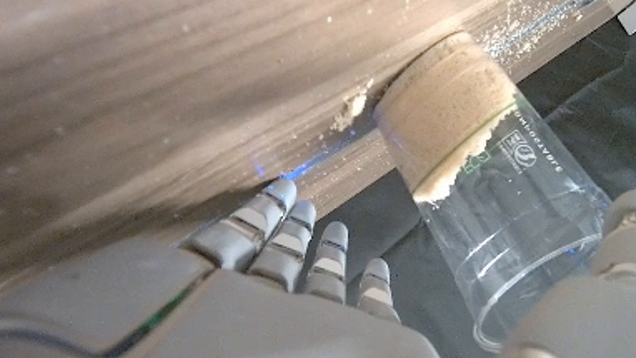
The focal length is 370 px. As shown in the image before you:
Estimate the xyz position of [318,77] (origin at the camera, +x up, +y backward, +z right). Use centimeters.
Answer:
(3.1, -12.6, 0.1)

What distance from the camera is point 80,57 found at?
0.068 meters

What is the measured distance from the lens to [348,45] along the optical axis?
119 mm

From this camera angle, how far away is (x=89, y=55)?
69 mm

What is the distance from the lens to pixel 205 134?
11.3 cm

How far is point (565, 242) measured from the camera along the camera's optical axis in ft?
0.455

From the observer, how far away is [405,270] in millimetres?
484

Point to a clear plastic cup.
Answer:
(490, 180)

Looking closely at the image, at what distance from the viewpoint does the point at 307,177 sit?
0.776 ft

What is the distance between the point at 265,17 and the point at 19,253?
88mm

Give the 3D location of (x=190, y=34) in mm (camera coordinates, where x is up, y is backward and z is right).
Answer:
(25, -78, -24)

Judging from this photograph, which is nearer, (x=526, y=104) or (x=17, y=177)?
(x=17, y=177)

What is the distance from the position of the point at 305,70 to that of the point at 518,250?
11.0cm

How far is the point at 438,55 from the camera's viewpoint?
166mm

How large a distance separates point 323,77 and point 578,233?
0.387 feet

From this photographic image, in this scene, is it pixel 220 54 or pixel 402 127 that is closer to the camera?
pixel 220 54

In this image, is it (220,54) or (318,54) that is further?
(318,54)

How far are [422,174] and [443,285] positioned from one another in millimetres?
367
